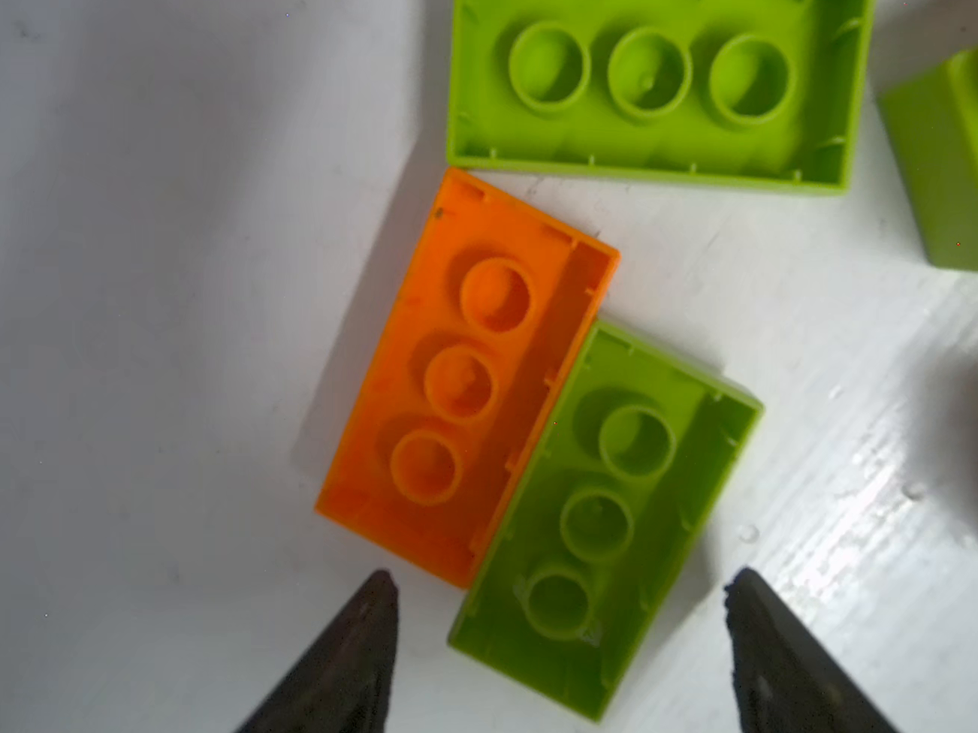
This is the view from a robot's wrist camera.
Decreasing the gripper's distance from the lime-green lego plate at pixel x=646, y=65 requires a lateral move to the right.
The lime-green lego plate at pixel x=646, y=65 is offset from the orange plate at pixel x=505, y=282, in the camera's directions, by 2.4 centimetres to the right, 3.3 centimetres up and 0.7 centimetres back.
